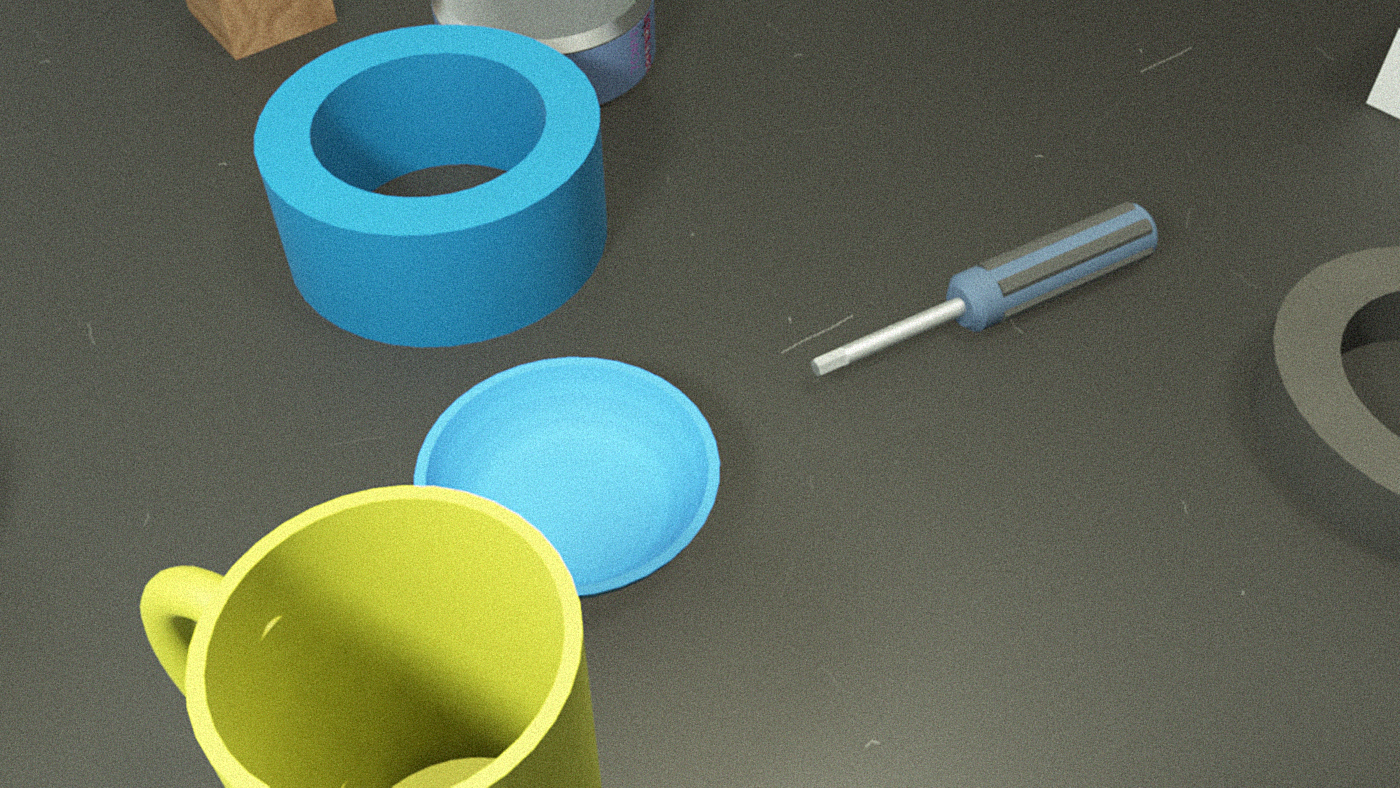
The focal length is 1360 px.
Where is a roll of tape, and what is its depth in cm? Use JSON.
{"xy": [448, 242], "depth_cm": 40.7}
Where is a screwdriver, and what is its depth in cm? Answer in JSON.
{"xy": [1021, 280], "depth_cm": 43.1}
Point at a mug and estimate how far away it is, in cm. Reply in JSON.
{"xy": [385, 650], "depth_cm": 29.5}
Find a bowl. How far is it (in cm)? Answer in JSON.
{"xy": [583, 463], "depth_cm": 40.1}
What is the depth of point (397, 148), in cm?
48.7
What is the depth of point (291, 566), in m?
0.259
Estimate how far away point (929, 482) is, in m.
0.402
